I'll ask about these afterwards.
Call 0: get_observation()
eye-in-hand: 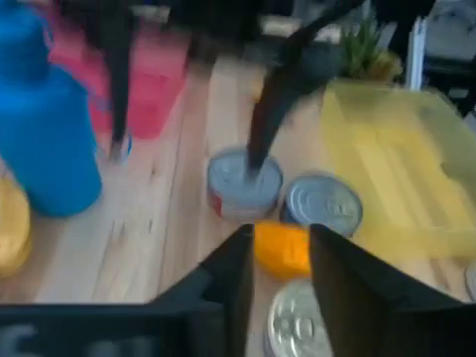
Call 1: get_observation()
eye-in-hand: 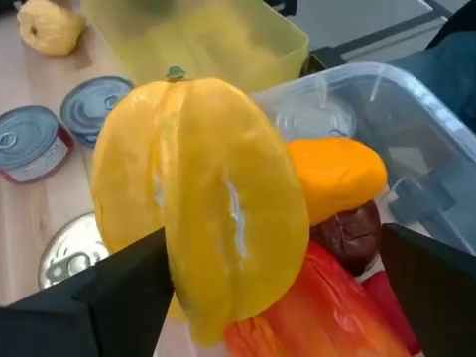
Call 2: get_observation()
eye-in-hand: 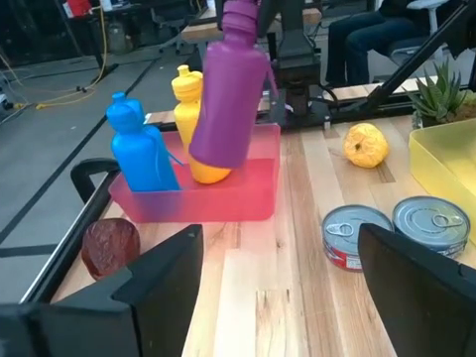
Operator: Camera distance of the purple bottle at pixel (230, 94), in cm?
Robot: Approximately 34.3 centimetres
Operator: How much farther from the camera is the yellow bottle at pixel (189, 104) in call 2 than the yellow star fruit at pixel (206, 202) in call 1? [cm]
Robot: 40.0 centimetres
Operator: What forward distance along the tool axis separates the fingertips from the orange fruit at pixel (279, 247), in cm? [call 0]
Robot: Approximately 15.4 centimetres
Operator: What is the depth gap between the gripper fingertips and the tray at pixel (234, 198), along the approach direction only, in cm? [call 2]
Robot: Approximately 31.6 centimetres
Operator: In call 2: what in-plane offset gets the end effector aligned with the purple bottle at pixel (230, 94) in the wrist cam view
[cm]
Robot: 3.9 centimetres left, 2.5 centimetres up
